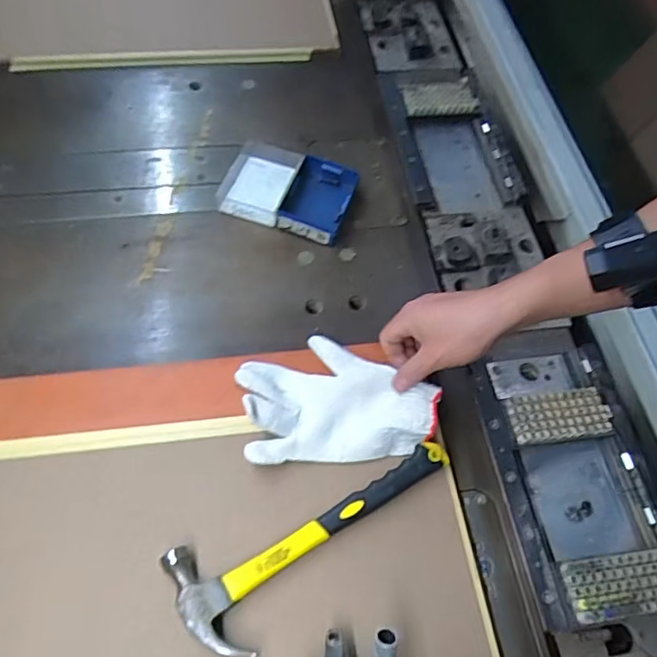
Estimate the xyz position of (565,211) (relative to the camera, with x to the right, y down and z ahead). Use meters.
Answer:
(0.354, -0.175, 0.799)

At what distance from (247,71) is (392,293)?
1.498 ft

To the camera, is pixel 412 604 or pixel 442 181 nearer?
pixel 412 604

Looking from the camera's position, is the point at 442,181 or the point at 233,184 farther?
the point at 442,181

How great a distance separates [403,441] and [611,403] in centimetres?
24.6

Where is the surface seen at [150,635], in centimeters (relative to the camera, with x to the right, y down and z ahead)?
(-15.4, 26.5, 44.4)

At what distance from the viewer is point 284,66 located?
83.5cm

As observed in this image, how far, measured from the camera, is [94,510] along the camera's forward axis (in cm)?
48.1

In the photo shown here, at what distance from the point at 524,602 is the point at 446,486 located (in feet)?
0.390

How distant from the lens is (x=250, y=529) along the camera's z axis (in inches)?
19.11

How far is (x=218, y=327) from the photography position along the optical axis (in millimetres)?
585

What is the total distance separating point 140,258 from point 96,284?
0.061m

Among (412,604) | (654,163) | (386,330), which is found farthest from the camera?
(654,163)

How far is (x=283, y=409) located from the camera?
1.678 feet

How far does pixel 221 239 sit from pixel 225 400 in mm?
224

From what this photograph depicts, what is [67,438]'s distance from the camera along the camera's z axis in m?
0.502

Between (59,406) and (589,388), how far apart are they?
55.4 cm

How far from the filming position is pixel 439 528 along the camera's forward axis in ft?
1.653

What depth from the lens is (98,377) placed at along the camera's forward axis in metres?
0.538

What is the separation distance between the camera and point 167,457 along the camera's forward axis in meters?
0.505

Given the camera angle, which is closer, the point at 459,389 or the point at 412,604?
the point at 412,604

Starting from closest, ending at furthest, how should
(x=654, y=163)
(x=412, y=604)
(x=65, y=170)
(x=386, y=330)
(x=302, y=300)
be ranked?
(x=412, y=604), (x=386, y=330), (x=302, y=300), (x=65, y=170), (x=654, y=163)

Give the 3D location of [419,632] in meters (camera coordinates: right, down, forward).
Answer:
(0.079, 0.264, 0.451)
